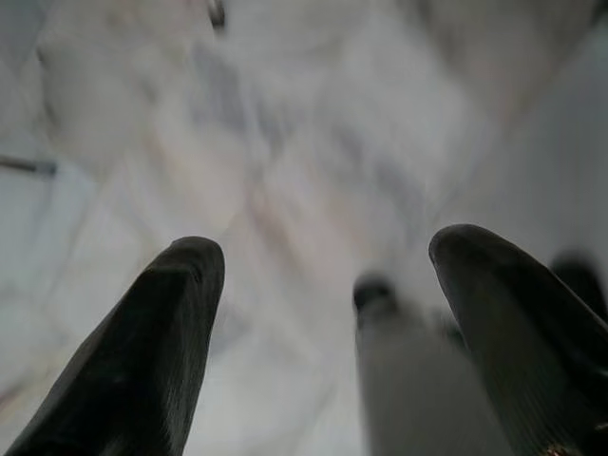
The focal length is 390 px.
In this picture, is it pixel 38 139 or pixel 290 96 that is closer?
pixel 290 96

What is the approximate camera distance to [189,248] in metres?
0.09

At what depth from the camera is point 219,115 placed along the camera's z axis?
0.69 m

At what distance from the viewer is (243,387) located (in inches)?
25.77

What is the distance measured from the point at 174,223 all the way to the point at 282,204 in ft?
0.68

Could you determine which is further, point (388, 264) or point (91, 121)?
point (91, 121)

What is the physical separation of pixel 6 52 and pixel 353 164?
2.756 feet

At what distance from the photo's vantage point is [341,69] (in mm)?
639

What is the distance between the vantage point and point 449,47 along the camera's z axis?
23.97 inches

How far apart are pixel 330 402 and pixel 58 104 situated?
827 millimetres

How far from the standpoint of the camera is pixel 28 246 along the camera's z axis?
817 mm

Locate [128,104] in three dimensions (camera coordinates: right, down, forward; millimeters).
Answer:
(-368, -256, 791)

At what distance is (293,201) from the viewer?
0.65 m

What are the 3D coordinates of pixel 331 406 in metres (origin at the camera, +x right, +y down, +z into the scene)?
(0.038, 0.288, 0.625)

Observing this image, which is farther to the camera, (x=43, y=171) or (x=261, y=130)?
(x=43, y=171)

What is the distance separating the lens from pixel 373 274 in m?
0.62

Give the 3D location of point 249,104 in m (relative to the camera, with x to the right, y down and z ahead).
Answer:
(-0.101, -0.215, 0.672)

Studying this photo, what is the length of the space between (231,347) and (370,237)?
30.2 cm

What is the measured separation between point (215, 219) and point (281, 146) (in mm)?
173

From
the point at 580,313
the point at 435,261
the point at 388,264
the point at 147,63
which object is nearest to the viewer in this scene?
the point at 580,313

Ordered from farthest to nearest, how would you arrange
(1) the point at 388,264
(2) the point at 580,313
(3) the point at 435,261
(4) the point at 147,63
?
(4) the point at 147,63
(1) the point at 388,264
(3) the point at 435,261
(2) the point at 580,313

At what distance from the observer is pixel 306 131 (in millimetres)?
649

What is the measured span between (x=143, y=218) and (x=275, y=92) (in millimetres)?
340
